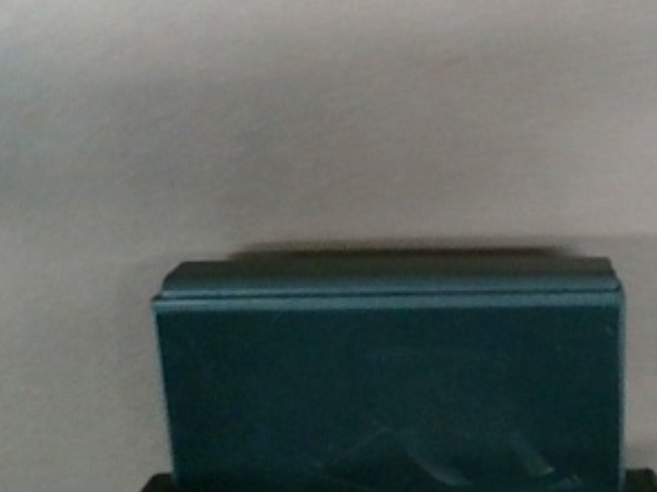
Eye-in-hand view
what is distance of the phone at pixel (392,452) to the camera
[millimetres] Digits only.
Answer: 132
Give me the range from the camera to point (329,345). [millimetres] Digits only.
Answer: 129
closer to camera: point (61,204) or point (191,305)?
Answer: point (191,305)
